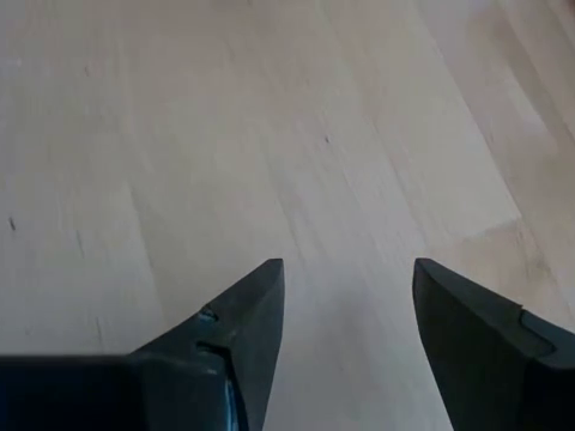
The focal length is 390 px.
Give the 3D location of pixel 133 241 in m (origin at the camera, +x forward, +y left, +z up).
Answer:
(0.132, 0.050, -0.009)

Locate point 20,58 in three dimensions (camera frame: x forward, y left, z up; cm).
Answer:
(14.8, 9.7, 5.7)

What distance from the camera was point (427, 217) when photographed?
152mm

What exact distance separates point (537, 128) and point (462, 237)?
2.92 inches

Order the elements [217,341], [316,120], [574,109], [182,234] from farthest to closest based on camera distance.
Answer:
[574,109]
[316,120]
[182,234]
[217,341]

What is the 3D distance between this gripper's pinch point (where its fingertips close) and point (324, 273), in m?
0.031

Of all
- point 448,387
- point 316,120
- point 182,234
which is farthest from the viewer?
point 316,120

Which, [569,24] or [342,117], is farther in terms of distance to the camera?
[569,24]

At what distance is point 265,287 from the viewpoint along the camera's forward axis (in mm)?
85

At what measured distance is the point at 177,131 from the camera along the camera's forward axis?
14.8 cm

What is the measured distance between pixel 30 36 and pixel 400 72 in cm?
14.9

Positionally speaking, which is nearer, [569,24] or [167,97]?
[167,97]

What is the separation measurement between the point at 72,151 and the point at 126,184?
2.2 centimetres

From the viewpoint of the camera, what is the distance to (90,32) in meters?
0.156

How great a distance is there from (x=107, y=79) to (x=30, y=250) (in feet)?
0.222

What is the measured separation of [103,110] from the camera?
146mm

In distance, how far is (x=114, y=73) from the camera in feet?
0.498

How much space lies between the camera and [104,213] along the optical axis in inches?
5.27

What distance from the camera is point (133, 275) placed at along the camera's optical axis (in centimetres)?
12.9

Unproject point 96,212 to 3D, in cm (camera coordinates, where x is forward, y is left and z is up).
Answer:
(13.4, 6.3, 0.1)

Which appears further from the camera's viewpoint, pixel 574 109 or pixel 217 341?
pixel 574 109

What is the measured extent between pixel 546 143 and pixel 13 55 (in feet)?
0.735

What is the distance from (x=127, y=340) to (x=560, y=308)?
159mm

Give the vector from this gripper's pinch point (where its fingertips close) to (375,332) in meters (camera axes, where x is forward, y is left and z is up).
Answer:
(0.026, -0.013, -0.022)

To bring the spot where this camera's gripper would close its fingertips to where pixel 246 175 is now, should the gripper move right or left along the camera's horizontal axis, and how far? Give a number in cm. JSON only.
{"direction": "left", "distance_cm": 3.3}

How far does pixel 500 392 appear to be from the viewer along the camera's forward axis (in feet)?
0.212

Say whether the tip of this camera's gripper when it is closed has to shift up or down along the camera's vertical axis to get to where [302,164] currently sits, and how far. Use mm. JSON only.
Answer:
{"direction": "up", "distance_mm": 38}
